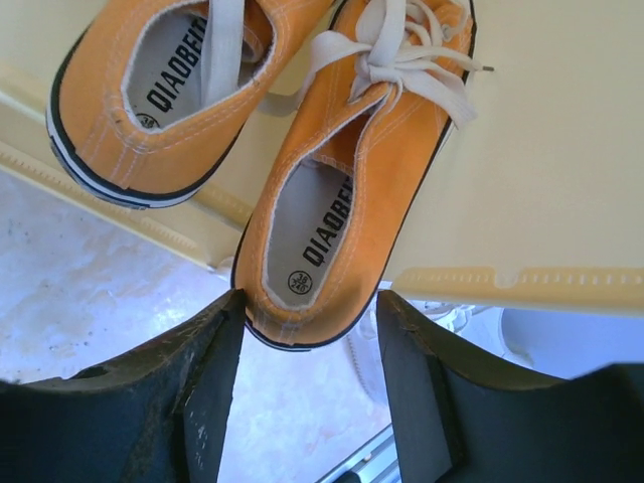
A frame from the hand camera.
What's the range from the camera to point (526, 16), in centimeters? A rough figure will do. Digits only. 22
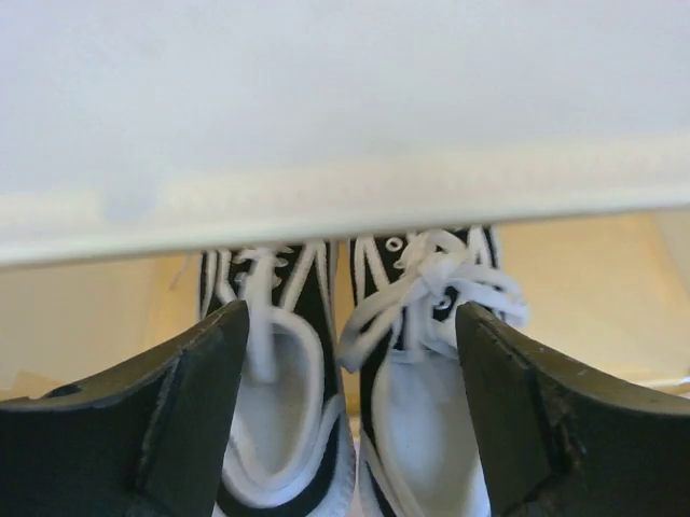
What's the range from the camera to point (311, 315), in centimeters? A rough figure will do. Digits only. 20
